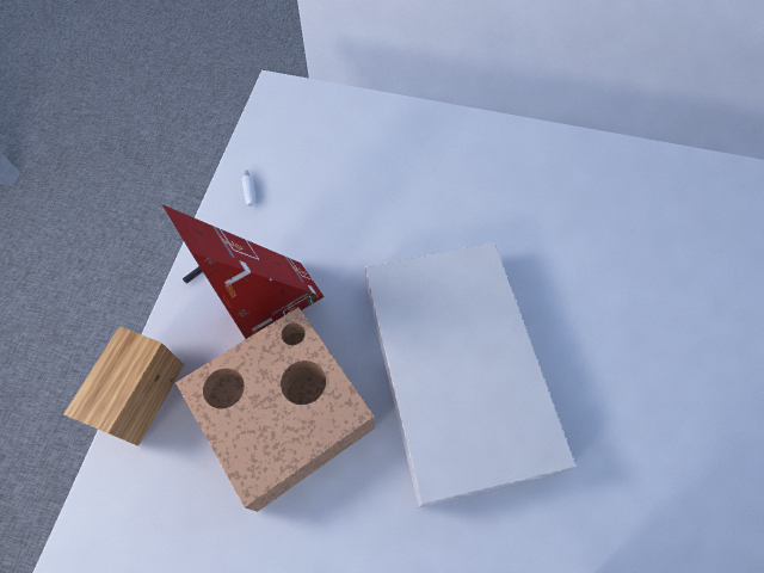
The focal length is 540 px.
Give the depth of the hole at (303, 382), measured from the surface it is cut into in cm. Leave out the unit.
4.2
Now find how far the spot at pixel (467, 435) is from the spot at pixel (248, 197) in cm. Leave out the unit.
34.0
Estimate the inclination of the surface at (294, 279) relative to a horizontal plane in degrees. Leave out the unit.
64
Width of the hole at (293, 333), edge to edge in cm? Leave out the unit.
2.1
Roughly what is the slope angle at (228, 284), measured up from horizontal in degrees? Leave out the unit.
90
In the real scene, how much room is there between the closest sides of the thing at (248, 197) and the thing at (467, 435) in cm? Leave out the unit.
15.5
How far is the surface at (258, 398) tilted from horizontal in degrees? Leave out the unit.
0
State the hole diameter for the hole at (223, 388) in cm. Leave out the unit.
3.5
